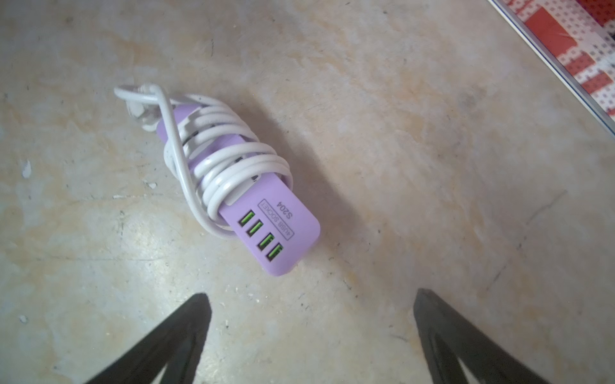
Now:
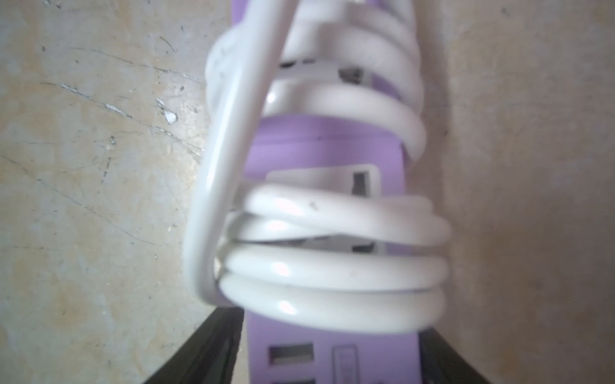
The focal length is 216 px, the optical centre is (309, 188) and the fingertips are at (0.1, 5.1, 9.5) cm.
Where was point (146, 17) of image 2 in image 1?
[125, 146]
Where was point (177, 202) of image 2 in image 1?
[170, 226]
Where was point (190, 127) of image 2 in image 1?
[165, 185]
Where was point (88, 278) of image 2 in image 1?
[125, 302]
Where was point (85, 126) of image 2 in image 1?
[102, 214]
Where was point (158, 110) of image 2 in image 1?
[144, 185]
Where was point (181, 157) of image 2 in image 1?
[166, 202]
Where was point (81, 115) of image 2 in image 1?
[98, 209]
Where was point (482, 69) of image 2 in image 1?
[289, 101]
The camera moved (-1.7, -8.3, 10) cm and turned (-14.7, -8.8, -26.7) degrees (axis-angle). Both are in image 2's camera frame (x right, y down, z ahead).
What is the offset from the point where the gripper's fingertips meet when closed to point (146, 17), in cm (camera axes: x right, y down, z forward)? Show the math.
In image 1: (125, 146)
Lens distortion: small
Without the rotation = (125, 146) rotated by (14.7, 8.8, 26.7) degrees = (206, 18)
Parallax in x = 206 - 146 = 60 px
Pixels from centre = 206 - 309 = -103 px
Depth = (focal length * move right - pixels from centre * move ahead) / parallax = (216 * (-1.7) - (-103) * 10) / 60 = (-367.2 - (-1030)) / 60 = 662.8 / 60 = 11.0 cm
Right of the camera ≈ -8.4 cm
Down from the camera ≈ -8.2 cm
Offset = (right, down, depth) - fingertips = (-8.4, -8.2, 11.0) - (0.1, 5.1, 9.5) = (-8.5, -13.3, 1.5) cm
Between the fingers? no
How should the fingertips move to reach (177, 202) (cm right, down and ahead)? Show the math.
In image 1: (170, 226)
Lens distortion: small
Without the rotation = (170, 226) rotated by (14.7, 8.8, 26.7) degrees = (220, 116)
Parallax in y = 116 - 202 = -86 px
Pixels from centre = 116 - 188 = -72 px
Depth = (focal length * move down - pixels from centre * move ahead) / parallax = (216 * (-8.3) - (-72) * 10) / (-86) = (-1792.8 - (-720)) / (-86) = -1072.8 / (-86) = 12.5 cm
Right of the camera = (x - centre x) * depth / focal length = (177 - 309) * 12.5 / 216 = -7.6 cm
Down from the camera = (y - centre y) * depth / focal length = (202 - 188) * 12.5 / 216 = 0.8 cm
Offset = (right, down, depth) - fingertips = (-7.6, 0.8, 12.5) - (0.1, 5.1, 9.5) = (-7.7, -4.3, 3.0) cm
Between the fingers? no
